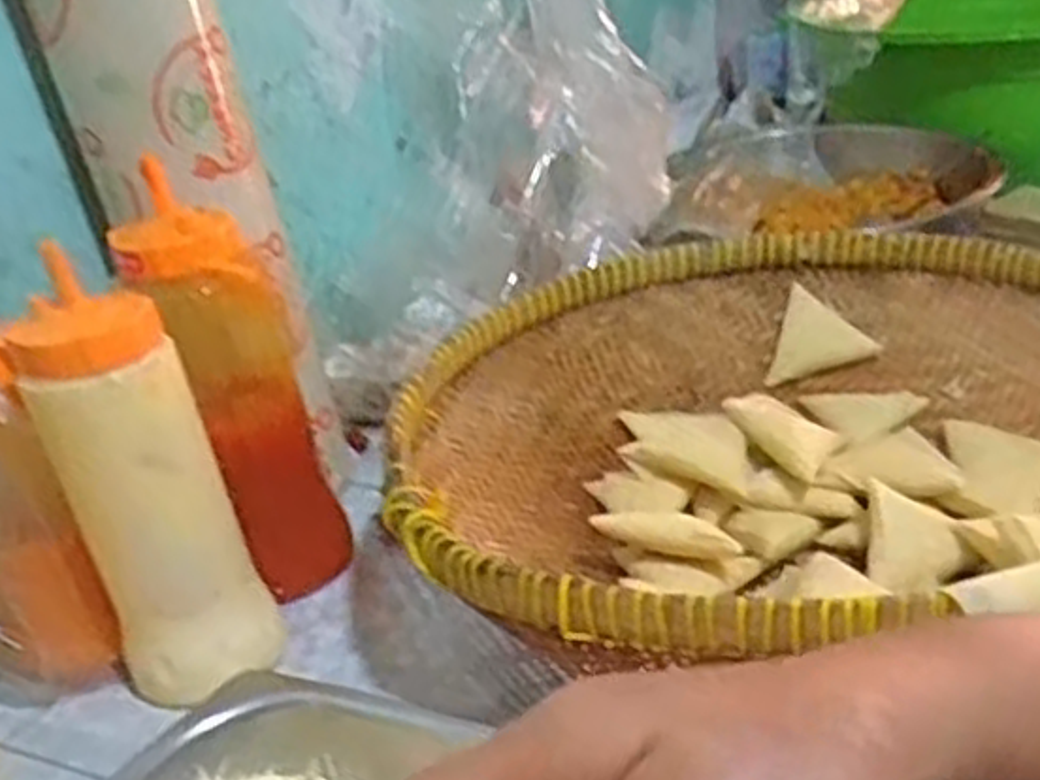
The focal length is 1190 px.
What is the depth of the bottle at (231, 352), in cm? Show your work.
Edge pixels: (143, 160), (338, 578)
Real size: about 24.4 cm
Apparent size = sqrt((338 - 143)^2 + (578 - 160)^2) = 461 px
Depth = focal length * real size / apparent size = 1190 * 24.4 / 461 = 63.0 cm
